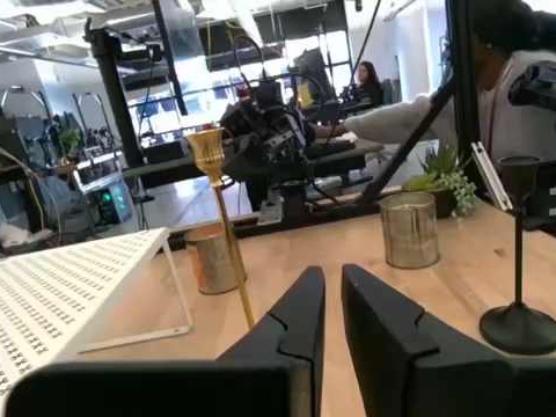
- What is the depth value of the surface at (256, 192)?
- 44.2 in
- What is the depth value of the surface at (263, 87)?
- 25.0 in
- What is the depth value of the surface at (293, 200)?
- 30.8 in
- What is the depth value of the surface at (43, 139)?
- 159.9 in
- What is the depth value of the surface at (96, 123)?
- 188.0 in
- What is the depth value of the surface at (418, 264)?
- 20.1 in
